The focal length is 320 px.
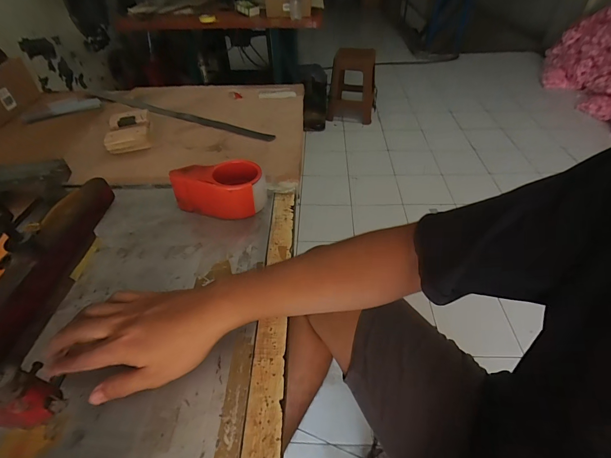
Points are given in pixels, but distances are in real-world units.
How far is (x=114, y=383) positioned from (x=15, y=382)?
0.321 ft

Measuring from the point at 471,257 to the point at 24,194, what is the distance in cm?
66.7

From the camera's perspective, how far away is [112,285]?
415mm

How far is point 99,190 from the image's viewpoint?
392 mm

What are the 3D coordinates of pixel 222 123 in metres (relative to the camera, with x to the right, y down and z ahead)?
(-0.187, -0.236, 0.714)

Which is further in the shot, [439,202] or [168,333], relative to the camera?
[439,202]

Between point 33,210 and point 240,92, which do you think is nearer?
point 33,210

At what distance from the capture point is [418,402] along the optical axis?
0.48 metres

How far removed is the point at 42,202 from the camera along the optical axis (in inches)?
20.63

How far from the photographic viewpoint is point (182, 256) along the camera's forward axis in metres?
0.45

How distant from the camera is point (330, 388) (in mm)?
1192

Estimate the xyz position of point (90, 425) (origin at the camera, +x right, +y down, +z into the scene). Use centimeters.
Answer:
(-20.1, 18.5, 29.9)

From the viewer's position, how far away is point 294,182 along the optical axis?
1.823ft

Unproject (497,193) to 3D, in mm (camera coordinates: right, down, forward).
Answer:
(1099, -205, 1826)

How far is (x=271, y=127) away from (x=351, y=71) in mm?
2291

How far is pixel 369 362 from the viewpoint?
506 mm

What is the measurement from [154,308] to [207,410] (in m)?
0.11

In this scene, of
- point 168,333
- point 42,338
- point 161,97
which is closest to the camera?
point 168,333

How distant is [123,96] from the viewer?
85.7cm

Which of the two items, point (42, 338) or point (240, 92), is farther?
point (240, 92)

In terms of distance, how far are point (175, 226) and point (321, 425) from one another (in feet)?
3.12

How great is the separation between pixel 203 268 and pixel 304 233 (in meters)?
1.62

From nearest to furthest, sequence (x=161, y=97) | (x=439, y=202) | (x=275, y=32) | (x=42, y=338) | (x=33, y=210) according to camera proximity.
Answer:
1. (x=42, y=338)
2. (x=33, y=210)
3. (x=161, y=97)
4. (x=439, y=202)
5. (x=275, y=32)
